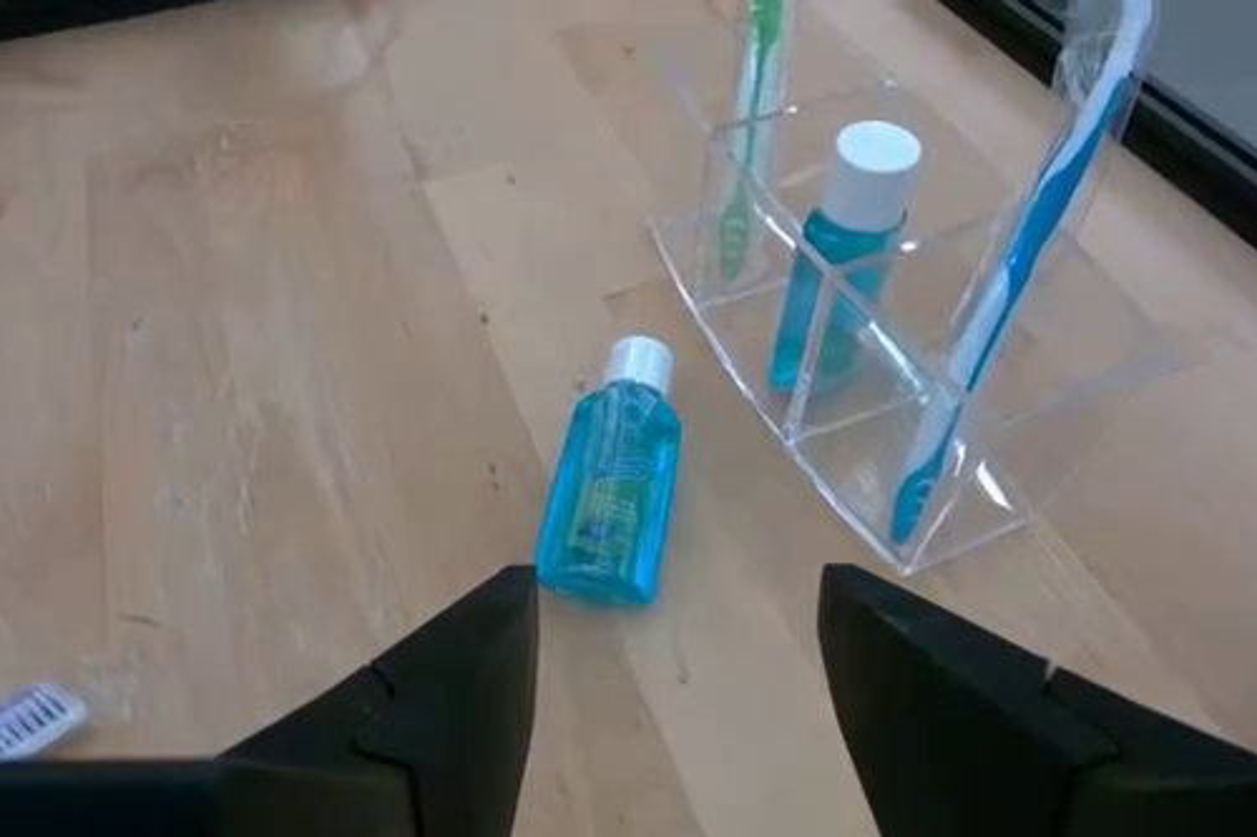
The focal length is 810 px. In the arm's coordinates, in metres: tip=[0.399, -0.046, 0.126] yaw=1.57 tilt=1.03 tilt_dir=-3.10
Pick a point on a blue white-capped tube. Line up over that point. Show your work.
Blue white-capped tube: at (843, 240)
Spot straight below the gripper: (670, 830)
Offset right in the image: about 0.055 m
Offset up in the image: about 0.136 m
Image right, in the arm's axes = (cos(yaw), sin(yaw)) = (cos(1.57), sin(1.57)) = (0.001, 1.000)
Image up, in the arm's axes = (-sin(yaw), cos(yaw)) = (-1.000, 0.001)
Move = offset right * image right + offset up * image up = 0.055 * (0.001, 1.000) + 0.136 * (-1.000, 0.001) = (-0.136, 0.055) m
New position = tip + move = (0.399, -0.046) + (-0.136, 0.055) = (0.263, 0.009) m
Distance to move = sqrt((-0.136)^2 + 0.055^2) = 0.147 m
Lined up to begin with (within 0.02 m)? 0.147 >= 0.02, so no
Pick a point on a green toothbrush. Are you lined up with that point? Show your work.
Green toothbrush: at (750, 114)
Spot straight below the gripper: (670, 830)
Offset right in the image: about 0.039 m
Offset up in the image: about 0.224 m
Image right, in the arm's axes = (cos(yaw), sin(yaw)) = (cos(1.57), sin(1.57)) = (0.001, 1.000)
Image up, in the arm's axes = (-sin(yaw), cos(yaw)) = (-1.000, 0.001)
Move = offset right * image right + offset up * image up = 0.039 * (0.001, 1.000) + 0.224 * (-1.000, 0.001) = (-0.224, 0.039) m
New position = tip + move = (0.399, -0.046) + (-0.224, 0.039) = (0.175, -0.007) m
Distance to move = sqrt((-0.224)^2 + 0.039^2) = 0.227 m
Lined up (within 0.02 m)? 0.227 >= 0.02, so no
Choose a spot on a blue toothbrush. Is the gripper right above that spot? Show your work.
Blue toothbrush: at (1016, 252)
Spot straight below the gripper: (670, 830)
Offset right in the image: about 0.097 m
Offset up in the image: about 0.123 m
Image right, in the arm's axes = (cos(yaw), sin(yaw)) = (cos(1.57), sin(1.57)) = (0.001, 1.000)
Image up, in the arm's axes = (-sin(yaw), cos(yaw)) = (-1.000, 0.001)
Move = offset right * image right + offset up * image up = 0.097 * (0.001, 1.000) + 0.123 * (-1.000, 0.001) = (-0.123, 0.097) m
New position = tip + move = (0.399, -0.046) + (-0.123, 0.097) = (0.276, 0.051) m
Distance to move = sqrt((-0.123)^2 + 0.097^2) = 0.157 m
Lined up (within 0.02 m)? 0.157 >= 0.02, so no
